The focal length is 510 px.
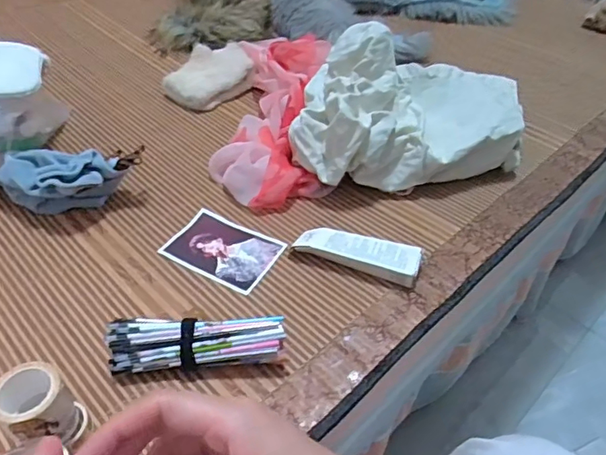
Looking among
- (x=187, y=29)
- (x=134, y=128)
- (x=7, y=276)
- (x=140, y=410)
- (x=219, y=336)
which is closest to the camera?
(x=140, y=410)

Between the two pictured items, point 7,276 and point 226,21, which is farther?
point 226,21

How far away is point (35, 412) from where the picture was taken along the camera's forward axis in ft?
1.040

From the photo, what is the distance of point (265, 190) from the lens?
22.00 inches

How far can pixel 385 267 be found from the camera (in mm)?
472

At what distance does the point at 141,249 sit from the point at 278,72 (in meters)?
0.331

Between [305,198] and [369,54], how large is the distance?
0.173 m

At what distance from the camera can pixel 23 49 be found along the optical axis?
1.910ft

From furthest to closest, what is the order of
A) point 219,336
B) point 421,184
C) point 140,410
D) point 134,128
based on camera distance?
point 134,128 → point 421,184 → point 219,336 → point 140,410

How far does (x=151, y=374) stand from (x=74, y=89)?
0.492m

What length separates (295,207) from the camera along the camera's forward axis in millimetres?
575

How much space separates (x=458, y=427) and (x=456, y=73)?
613 mm

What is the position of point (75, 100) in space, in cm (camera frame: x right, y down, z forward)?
(-31.3, -17.5, 71.6)

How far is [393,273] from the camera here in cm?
47.2

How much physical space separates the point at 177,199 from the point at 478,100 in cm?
38.9

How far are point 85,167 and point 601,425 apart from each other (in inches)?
36.46

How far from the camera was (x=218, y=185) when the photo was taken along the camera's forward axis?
592mm

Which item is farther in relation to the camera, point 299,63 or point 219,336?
point 299,63

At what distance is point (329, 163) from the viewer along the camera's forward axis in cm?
55.7

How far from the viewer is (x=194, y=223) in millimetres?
544

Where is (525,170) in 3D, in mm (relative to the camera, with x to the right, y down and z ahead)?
(285, -73, 651)

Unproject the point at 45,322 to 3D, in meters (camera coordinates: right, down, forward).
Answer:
(-0.223, 0.083, 0.450)

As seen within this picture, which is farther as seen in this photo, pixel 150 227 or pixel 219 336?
pixel 150 227
